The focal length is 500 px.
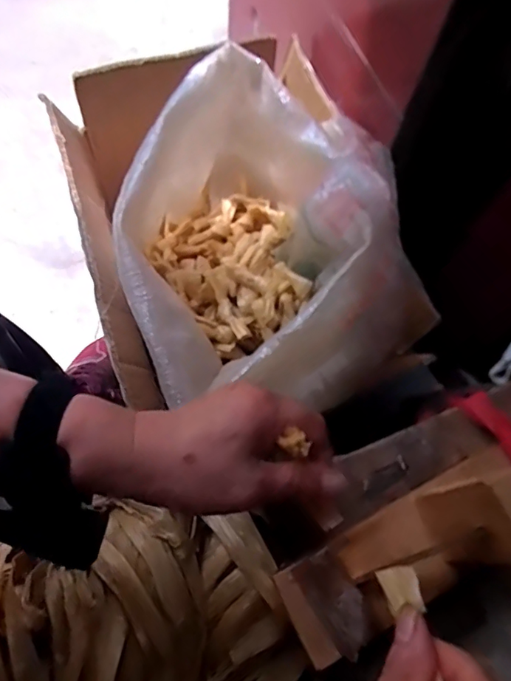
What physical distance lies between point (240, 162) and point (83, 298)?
13.04 inches

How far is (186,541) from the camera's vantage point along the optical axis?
55.5 centimetres

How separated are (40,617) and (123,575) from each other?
97mm

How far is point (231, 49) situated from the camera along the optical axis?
48.5 cm

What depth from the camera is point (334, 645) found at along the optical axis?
0.304 meters

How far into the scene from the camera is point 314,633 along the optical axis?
1.005ft

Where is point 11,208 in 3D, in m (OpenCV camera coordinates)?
(-0.396, -0.214, 0.808)

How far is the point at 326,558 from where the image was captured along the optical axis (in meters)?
0.314

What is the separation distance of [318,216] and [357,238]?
77mm

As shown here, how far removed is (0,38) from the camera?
3.455ft

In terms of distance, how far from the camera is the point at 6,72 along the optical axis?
960mm

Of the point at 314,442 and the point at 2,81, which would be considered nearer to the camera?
the point at 314,442

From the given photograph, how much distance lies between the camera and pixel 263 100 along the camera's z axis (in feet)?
1.744

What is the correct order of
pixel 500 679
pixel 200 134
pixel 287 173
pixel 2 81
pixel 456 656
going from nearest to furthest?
pixel 456 656 → pixel 500 679 → pixel 200 134 → pixel 287 173 → pixel 2 81

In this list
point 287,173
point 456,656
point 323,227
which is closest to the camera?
point 456,656

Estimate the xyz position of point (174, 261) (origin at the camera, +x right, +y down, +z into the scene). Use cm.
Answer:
(-9.2, -9.0, 56.7)

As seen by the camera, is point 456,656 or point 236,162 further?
point 236,162

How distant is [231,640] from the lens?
0.554m

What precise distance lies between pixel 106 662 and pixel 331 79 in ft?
2.232

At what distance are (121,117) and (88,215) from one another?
0.507ft

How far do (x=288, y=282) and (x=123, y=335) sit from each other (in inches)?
7.01

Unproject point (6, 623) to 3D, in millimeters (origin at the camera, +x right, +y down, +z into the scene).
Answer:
(-269, 306, 544)

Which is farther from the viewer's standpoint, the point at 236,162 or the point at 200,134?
the point at 236,162
